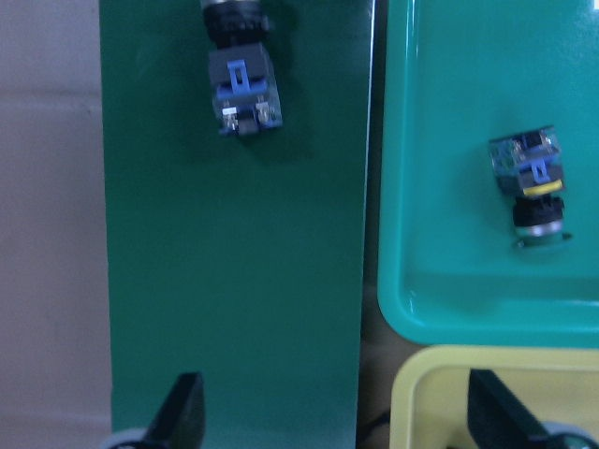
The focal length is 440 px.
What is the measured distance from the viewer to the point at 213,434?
261 mm

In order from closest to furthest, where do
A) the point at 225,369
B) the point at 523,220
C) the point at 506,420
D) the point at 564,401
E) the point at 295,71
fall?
the point at 506,420
the point at 295,71
the point at 225,369
the point at 523,220
the point at 564,401

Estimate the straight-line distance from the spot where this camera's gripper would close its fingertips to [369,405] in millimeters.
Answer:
193

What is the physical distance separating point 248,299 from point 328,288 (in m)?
0.047

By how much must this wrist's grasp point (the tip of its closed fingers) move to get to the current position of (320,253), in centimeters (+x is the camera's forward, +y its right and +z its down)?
(8.5, -0.1, -4.2)

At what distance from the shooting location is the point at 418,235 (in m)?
0.312

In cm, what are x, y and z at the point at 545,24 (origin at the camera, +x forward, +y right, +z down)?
(29.0, 16.3, -13.4)

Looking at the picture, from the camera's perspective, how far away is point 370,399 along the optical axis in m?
0.331

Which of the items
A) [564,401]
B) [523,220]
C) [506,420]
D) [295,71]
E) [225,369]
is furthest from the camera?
[564,401]

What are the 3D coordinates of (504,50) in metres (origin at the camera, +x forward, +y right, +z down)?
(0.294, 0.137, -0.117)

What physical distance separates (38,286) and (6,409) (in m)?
0.107

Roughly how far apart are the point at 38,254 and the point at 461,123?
0.323 m

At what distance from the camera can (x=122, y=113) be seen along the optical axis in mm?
239

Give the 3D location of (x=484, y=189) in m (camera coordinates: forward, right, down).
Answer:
(0.306, 0.128, -0.025)

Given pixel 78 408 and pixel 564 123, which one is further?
pixel 78 408

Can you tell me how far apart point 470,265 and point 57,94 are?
32.0 centimetres

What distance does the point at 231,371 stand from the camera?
256 mm

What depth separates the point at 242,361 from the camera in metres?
0.255

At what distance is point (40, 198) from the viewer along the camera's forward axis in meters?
0.321

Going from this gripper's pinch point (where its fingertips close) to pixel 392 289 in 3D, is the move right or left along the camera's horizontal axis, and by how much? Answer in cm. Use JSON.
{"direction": "right", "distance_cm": 4.9}

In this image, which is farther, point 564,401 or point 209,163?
point 564,401

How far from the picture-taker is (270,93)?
22.5cm

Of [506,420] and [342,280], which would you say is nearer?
[506,420]

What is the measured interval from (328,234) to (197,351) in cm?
10.3

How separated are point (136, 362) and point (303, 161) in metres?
0.153

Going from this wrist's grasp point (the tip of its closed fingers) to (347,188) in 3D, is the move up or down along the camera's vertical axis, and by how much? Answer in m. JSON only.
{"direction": "up", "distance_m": 0.077}

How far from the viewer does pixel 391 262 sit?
287 mm
